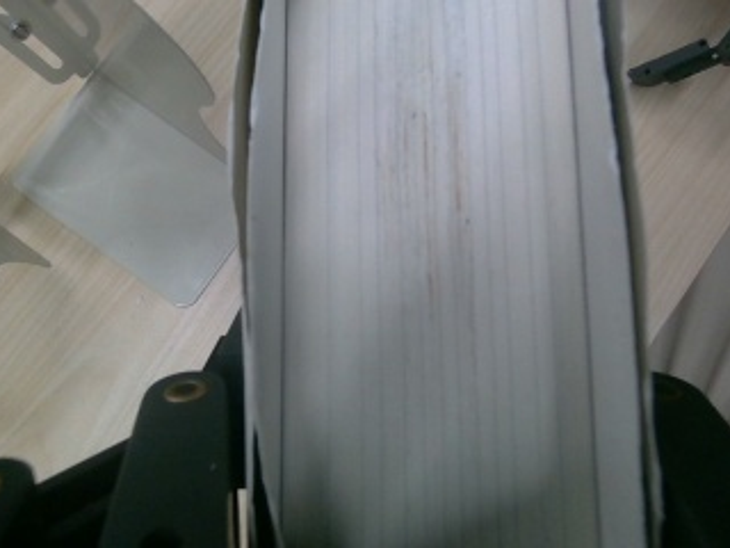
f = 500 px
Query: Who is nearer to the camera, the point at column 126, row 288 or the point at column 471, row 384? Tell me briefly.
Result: the point at column 471, row 384
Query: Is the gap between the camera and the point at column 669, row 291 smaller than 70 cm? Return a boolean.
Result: true
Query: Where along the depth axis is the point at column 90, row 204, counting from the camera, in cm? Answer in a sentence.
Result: It's roughly 28.8 cm from the lens.
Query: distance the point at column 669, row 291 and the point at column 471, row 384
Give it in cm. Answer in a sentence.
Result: I get 28.4 cm.
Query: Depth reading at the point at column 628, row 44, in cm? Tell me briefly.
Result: Roughly 31.0 cm.
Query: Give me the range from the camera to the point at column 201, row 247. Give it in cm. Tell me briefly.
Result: 28.7 cm from the camera.
